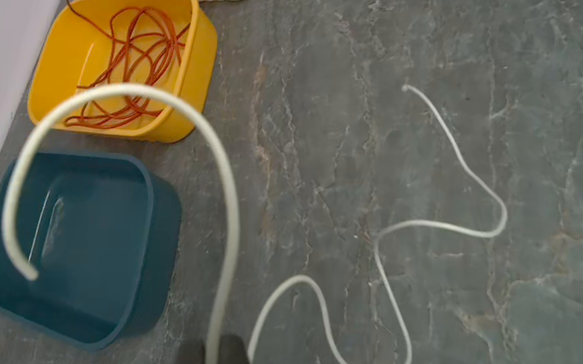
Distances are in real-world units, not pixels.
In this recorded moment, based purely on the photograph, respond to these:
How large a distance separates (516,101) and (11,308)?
1.612 ft

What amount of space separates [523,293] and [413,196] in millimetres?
86

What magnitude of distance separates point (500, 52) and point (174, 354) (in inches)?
14.29

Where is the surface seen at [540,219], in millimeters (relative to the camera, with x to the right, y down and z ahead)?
(159, 19, 343)

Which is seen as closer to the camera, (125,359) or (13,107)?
(125,359)

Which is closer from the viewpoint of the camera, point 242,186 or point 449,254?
point 449,254

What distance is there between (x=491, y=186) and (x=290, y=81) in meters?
0.185

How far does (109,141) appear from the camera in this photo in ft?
1.703

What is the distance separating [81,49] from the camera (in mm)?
548

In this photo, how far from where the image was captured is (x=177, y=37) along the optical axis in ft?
1.653

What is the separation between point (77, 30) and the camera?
21.02 inches

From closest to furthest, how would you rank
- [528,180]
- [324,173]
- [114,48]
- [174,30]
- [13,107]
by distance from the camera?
[528,180], [324,173], [174,30], [114,48], [13,107]

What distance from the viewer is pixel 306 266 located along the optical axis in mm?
396

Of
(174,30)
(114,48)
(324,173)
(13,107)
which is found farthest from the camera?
(13,107)

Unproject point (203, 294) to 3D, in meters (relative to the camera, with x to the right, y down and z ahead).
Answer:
(-0.085, 0.095, 0.426)

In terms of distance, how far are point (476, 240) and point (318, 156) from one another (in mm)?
131

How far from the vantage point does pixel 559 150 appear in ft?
1.139

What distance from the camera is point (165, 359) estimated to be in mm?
428

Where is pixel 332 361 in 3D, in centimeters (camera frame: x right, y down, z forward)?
(2.5, 12.3, 37.5)

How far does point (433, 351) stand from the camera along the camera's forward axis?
13.87 inches

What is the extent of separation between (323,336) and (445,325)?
0.087 metres

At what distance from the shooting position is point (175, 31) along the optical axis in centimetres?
50.8

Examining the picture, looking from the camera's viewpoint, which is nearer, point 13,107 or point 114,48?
point 114,48
